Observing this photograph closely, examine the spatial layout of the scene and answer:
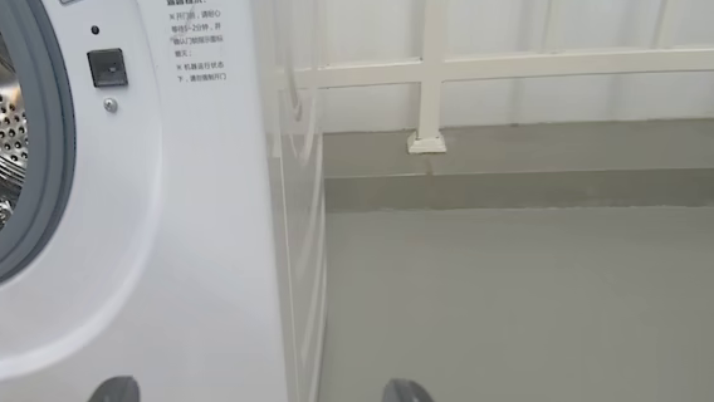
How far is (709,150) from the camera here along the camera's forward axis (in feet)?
4.201

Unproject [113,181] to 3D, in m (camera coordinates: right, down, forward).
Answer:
(-0.163, -0.016, 0.411)

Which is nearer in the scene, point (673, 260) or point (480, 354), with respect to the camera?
point (480, 354)

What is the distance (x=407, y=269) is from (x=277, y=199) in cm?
65.1

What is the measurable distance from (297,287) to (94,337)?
6.77 inches

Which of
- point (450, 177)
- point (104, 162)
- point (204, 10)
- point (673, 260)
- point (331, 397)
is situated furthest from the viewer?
point (450, 177)

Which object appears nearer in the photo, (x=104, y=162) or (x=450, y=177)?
(x=104, y=162)

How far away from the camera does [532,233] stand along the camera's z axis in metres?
1.152

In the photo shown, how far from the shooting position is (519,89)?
56.49 inches

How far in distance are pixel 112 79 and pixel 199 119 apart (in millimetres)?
62

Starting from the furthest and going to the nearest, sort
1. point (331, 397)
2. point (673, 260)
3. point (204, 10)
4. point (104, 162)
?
point (673, 260) > point (331, 397) > point (104, 162) > point (204, 10)

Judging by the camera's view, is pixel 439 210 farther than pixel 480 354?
Yes

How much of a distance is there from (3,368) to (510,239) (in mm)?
873

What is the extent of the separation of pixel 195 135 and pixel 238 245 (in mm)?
76

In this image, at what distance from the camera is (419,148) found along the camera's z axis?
1332 mm

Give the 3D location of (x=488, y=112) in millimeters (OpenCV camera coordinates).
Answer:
(266, -176, 1450)

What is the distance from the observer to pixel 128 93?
0.387m

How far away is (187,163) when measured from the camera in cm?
38.6

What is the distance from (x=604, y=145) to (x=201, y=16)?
1.113 metres

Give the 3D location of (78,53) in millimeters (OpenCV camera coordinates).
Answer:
(-167, -90, 378)

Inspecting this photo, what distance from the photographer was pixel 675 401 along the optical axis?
76.1 centimetres

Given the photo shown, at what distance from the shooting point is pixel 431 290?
98.9cm

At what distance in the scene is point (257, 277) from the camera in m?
0.418
